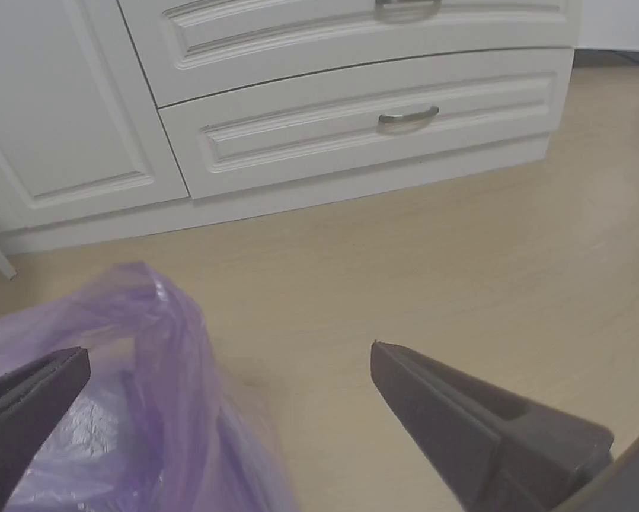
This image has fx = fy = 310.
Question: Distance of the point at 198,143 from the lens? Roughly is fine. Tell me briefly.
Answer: 17 inches, roughly.

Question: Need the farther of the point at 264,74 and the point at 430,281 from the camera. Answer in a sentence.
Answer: The farther one is the point at 430,281.

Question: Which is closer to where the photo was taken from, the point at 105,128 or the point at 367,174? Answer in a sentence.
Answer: That's the point at 105,128.

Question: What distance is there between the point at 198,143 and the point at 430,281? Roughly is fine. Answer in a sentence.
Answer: It's about 17 inches.

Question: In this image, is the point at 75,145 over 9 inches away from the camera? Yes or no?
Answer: Yes

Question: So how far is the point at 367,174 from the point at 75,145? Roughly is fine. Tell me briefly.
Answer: Close to 21 inches.

